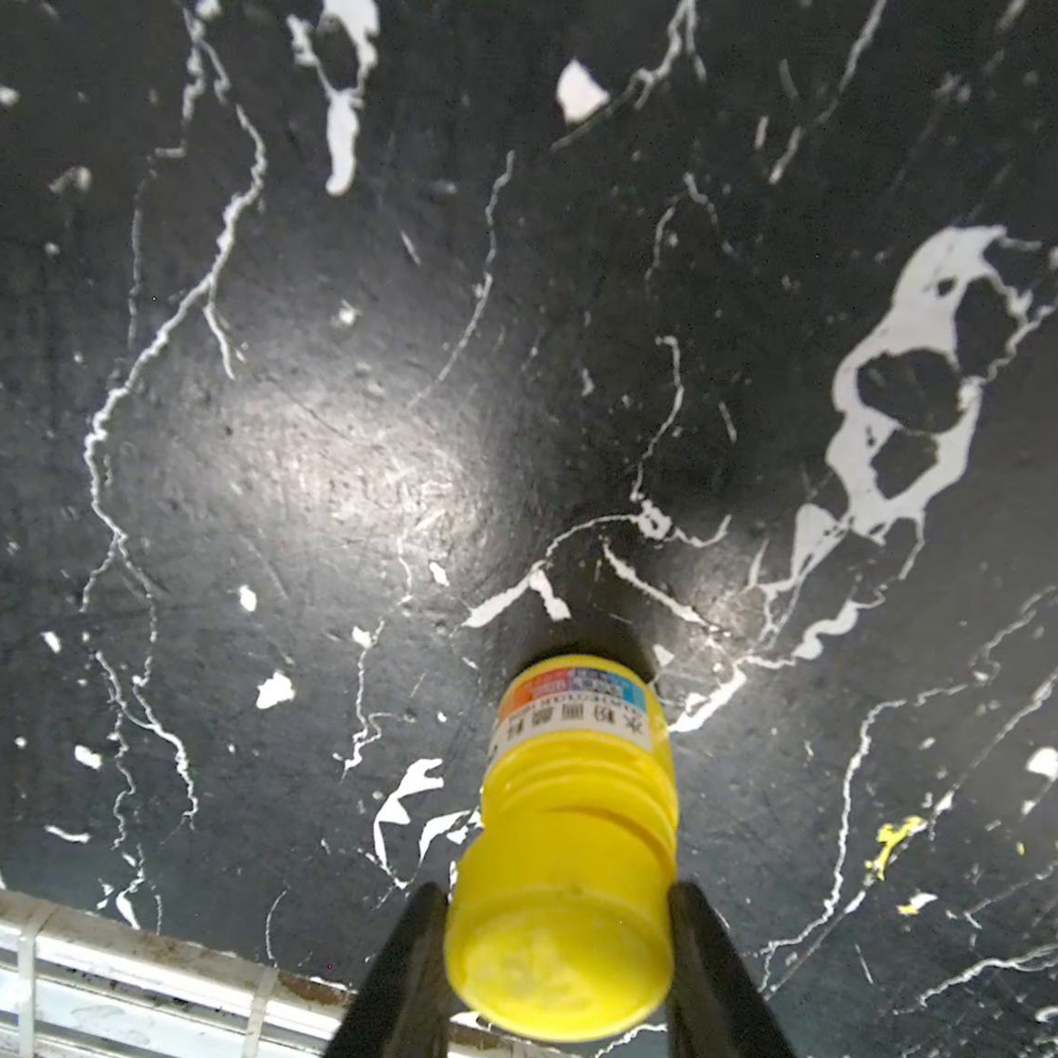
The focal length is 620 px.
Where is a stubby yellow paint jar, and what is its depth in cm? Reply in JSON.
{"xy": [558, 933], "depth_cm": 7.7}
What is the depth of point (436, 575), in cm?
11.1
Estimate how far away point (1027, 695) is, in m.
0.115
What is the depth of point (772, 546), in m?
0.106
